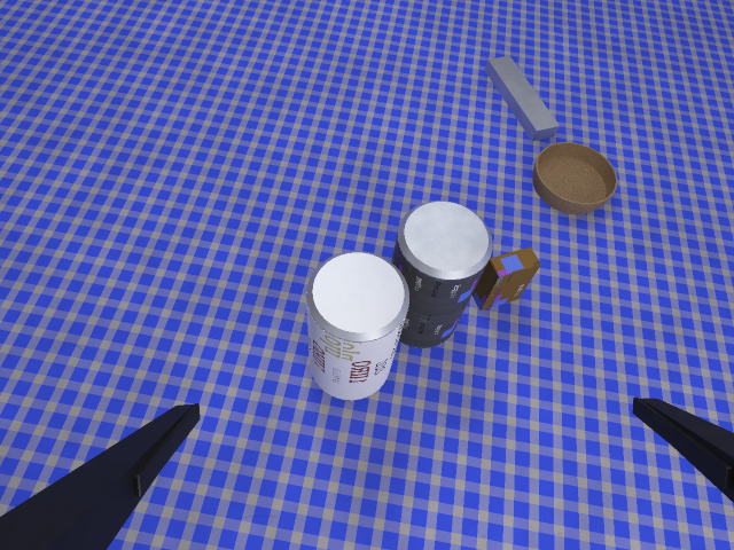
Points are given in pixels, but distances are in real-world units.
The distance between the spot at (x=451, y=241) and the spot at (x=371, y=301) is 73 mm.
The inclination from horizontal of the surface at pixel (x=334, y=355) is 90 degrees.
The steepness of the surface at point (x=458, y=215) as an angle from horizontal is 0 degrees.
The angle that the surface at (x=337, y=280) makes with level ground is 0 degrees.
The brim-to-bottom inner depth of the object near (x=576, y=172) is 17 mm.
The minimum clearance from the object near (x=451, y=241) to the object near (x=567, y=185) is 153 mm.
